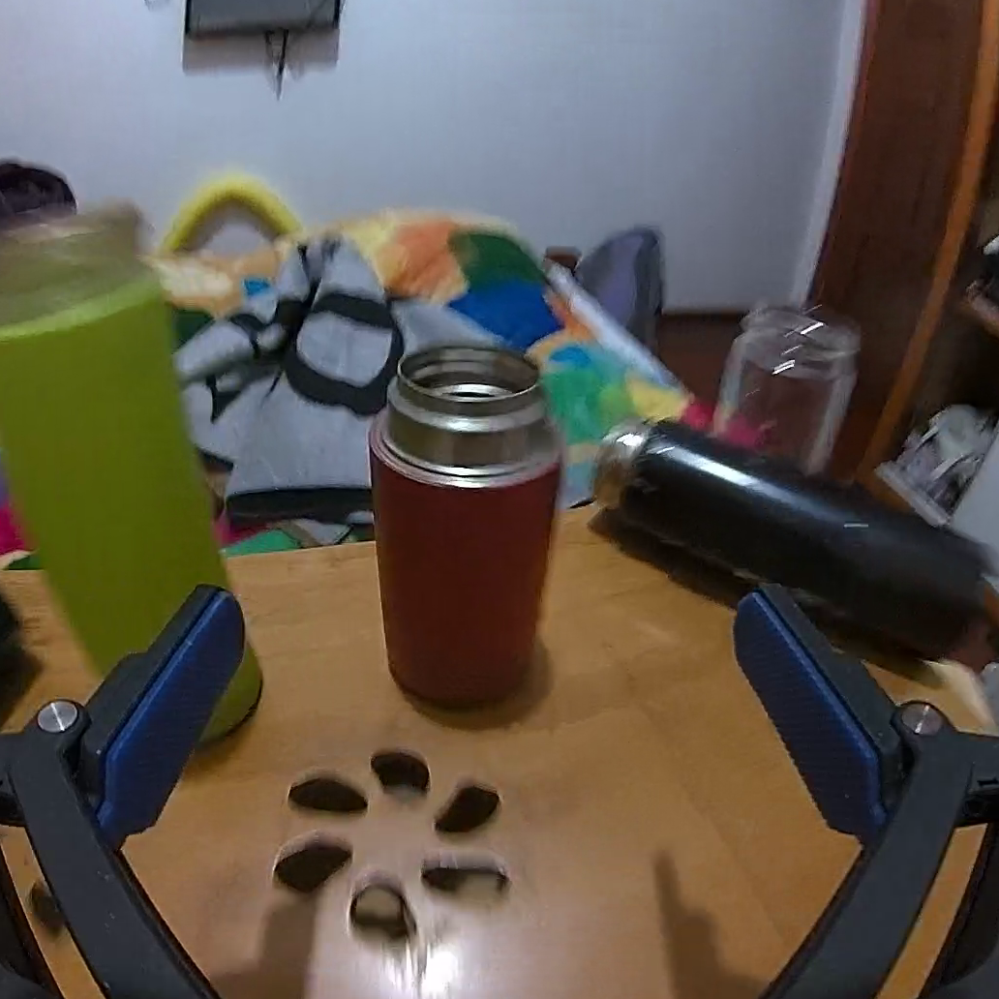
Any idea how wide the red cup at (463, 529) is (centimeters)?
About 5.6 cm.
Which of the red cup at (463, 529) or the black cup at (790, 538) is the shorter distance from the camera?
The red cup.
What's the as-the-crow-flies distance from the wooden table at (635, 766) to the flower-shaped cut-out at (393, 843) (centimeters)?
About 9.2 cm.
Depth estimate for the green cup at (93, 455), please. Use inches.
About 4.9 in.
